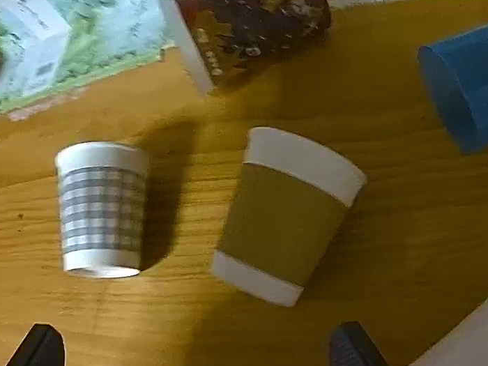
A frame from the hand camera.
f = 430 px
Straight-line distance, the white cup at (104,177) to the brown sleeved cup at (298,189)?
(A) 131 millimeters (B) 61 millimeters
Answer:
A
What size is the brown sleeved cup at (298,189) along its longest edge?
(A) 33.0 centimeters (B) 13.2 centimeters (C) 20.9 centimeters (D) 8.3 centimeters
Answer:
D
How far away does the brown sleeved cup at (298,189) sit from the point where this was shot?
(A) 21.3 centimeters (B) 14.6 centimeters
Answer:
A
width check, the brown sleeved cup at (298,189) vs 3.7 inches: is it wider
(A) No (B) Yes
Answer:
A
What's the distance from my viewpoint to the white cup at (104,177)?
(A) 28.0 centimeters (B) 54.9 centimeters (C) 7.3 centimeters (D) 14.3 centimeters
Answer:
A
